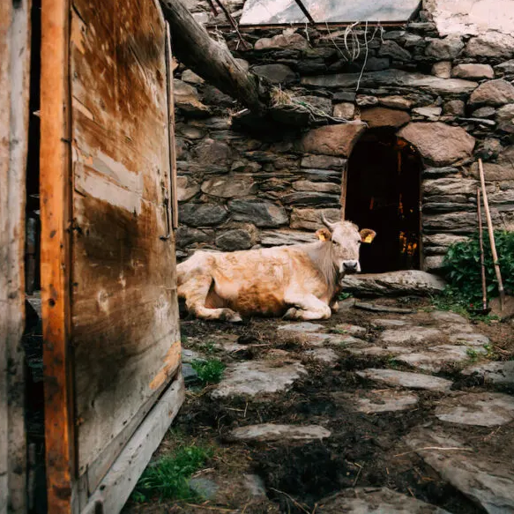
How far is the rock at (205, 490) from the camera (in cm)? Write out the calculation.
Endpoints: (189, 486), (218, 486)
True size ~ 10.2 cm
Size in the image = 218 - 189 = 29 px
Focal length ~ 460 px
Distance = focal length * true size / size in the image = 460 * 10.2 / 29 = 161.8 cm
